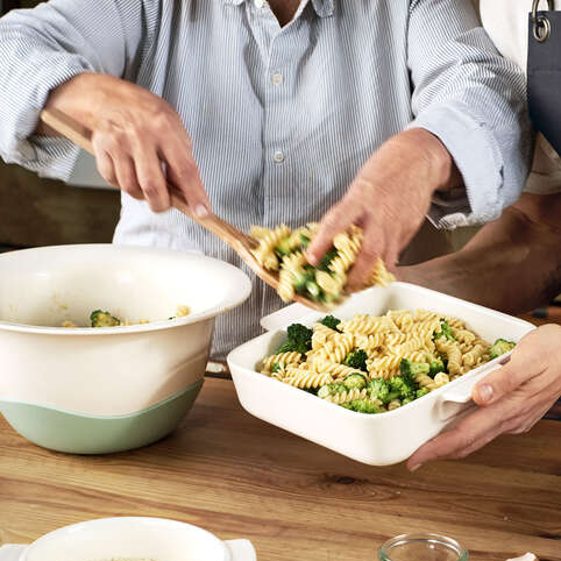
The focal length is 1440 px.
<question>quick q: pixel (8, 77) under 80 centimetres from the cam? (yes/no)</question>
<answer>No</answer>
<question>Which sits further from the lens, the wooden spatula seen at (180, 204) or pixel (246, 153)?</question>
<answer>Pixel (246, 153)</answer>
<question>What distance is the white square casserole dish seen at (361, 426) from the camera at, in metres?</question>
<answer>About 1.123 metres</answer>
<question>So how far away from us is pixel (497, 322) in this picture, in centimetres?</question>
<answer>About 131.0 centimetres</answer>
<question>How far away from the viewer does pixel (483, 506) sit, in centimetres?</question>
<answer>About 120.2 centimetres</answer>
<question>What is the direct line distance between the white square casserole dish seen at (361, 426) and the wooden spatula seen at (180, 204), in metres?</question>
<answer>About 0.279 metres</answer>
